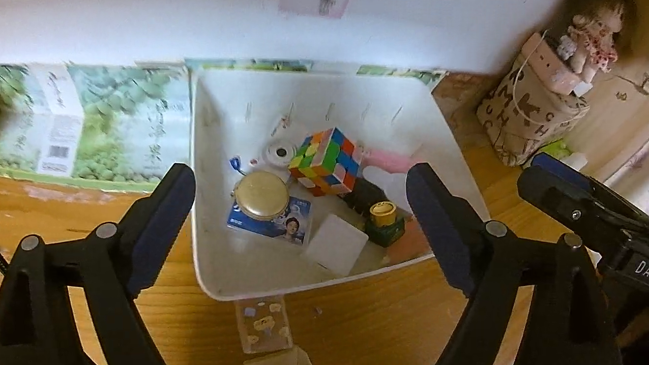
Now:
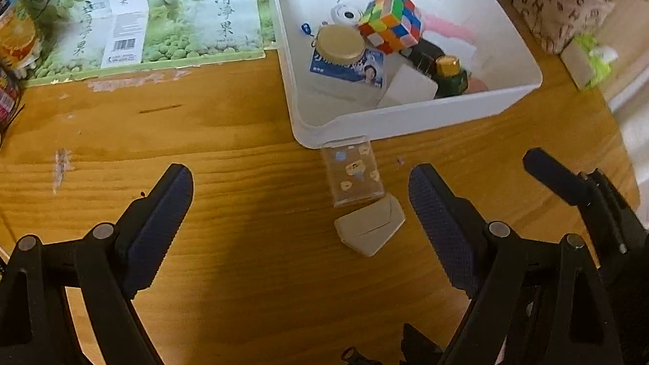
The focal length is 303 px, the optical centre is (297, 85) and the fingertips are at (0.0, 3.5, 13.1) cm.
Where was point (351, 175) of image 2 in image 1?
[258, 330]
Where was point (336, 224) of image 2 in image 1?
out of view
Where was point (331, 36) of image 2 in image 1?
[251, 189]
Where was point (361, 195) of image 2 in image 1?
[269, 347]
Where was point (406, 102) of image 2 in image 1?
[326, 261]
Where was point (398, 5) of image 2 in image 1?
[332, 152]
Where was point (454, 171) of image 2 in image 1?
[377, 320]
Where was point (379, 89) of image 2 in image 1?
[299, 246]
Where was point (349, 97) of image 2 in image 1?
[265, 254]
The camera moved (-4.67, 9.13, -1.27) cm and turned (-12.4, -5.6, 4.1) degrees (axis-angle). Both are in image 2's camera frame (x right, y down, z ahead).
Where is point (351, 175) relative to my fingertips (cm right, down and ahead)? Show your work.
Match in image 1: (258, 330)
Lens distortion: too large to triangulate
Estimated depth ≈ 26.2 cm
Right of the camera ≈ 4.9 cm
Down from the camera ≈ 8.1 cm
From the fingertips = (right, down, depth) − fingertips = (4.9, 8.1, 26.2) − (0.0, 3.5, 13.1) = (4.9, 4.6, 13.1) cm
Between the fingers? no
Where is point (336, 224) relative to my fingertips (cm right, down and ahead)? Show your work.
Match in image 1: out of view, so can't triangulate
Estimated depth ≈ 24.6 cm
Right of the camera ≈ 3.5 cm
Down from the camera ≈ 12.2 cm
From the fingertips = (right, down, depth) − fingertips = (3.5, 12.2, 24.6) − (0.0, 3.5, 13.1) = (3.5, 8.7, 11.5) cm
Between the fingers? no
